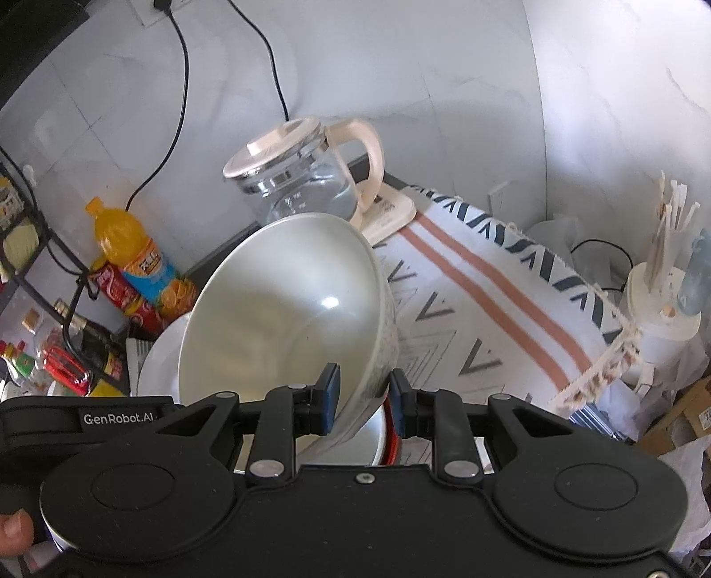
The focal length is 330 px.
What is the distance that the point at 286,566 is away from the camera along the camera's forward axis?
3.4 centimetres

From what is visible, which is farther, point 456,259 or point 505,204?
point 505,204

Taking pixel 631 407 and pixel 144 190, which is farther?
pixel 631 407

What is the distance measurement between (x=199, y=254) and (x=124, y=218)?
0.187 metres

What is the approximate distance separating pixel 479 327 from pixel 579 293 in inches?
4.98

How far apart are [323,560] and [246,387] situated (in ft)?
0.572

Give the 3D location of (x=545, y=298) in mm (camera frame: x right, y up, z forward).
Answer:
(207, -5, 340)

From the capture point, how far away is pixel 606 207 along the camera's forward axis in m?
0.778

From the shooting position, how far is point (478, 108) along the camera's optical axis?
0.688m

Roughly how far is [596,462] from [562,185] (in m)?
1.110

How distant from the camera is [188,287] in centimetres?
54.3

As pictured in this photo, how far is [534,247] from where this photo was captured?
37.8 cm

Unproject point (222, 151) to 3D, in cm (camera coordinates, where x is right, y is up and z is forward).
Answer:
(-24.9, 24.9, 50.6)

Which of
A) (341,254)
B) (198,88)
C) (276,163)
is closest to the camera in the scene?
(341,254)

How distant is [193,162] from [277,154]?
0.770 feet

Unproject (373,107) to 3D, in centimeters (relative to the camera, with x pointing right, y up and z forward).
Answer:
(1.8, 37.1, 58.5)

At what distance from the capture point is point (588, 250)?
891mm

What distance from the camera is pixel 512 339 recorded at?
33.1 cm

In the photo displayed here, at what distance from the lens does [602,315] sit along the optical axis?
299 mm

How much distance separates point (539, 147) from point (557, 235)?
285 millimetres

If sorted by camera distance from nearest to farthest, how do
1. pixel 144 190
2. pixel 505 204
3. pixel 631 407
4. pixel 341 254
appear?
pixel 341 254
pixel 144 190
pixel 631 407
pixel 505 204

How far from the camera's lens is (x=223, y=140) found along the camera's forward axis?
49.4cm
